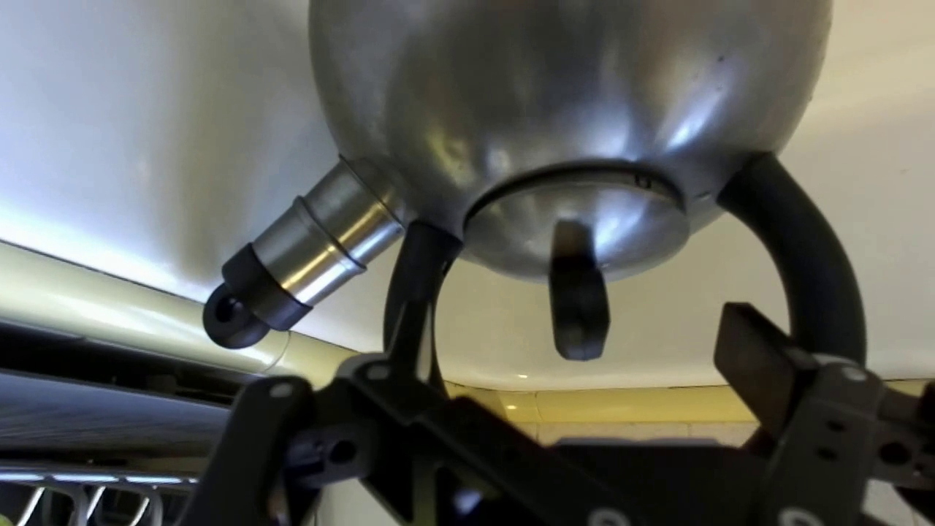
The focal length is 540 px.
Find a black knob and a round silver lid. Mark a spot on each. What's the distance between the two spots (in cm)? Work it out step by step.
Black knob: at (580, 315), depth ≈ 16.0 cm
Round silver lid: at (504, 226), depth ≈ 16.2 cm
Difference across the image ≈ 3.5 cm
Depth difference = 16.2 - 16.0 = 0.2 cm
Straight-line distance = √(difference across the image² + depth difference²) = √(3.5² + 0.2²) = 3.5 cm
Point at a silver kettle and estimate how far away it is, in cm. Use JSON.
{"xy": [570, 79], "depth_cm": 13.4}
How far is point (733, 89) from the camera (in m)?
0.14
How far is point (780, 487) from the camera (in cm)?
7.4
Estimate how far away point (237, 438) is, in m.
0.09
